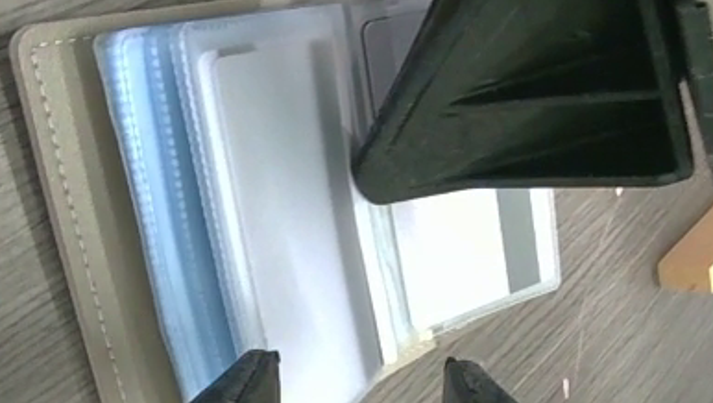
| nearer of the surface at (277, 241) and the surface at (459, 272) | the surface at (277, 241) |
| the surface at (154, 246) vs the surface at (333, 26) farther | the surface at (333, 26) |
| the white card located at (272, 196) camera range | 178 millimetres |
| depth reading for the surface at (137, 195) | 158 millimetres |
